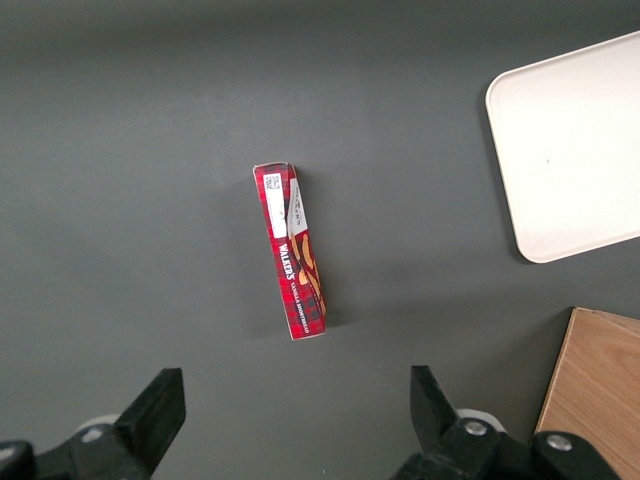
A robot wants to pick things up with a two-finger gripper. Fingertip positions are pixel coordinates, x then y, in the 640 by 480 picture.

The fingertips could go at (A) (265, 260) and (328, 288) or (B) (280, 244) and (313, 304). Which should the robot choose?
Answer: A

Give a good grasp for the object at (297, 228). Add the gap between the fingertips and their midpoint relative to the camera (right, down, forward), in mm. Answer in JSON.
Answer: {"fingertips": [[260, 246], [314, 247]], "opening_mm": 68, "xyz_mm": [-44, 2, 484]}

